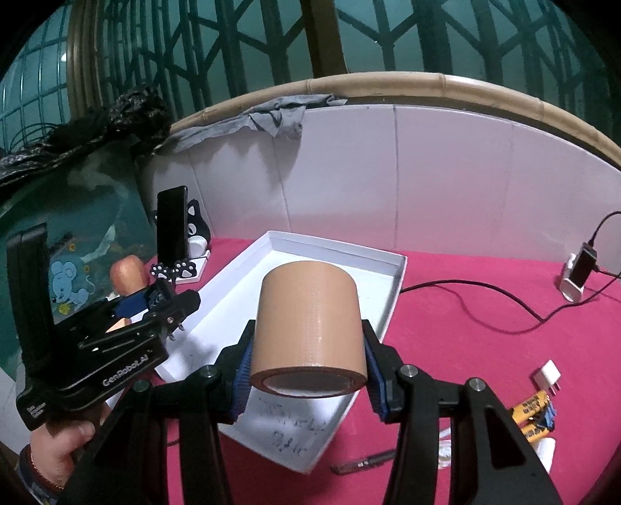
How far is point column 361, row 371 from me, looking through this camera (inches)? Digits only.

3.1

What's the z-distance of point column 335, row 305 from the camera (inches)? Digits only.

3.5

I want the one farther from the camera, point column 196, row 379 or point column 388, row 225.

point column 388, row 225

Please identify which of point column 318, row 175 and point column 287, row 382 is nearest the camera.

point column 287, row 382

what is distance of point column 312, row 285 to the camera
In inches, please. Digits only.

3.6

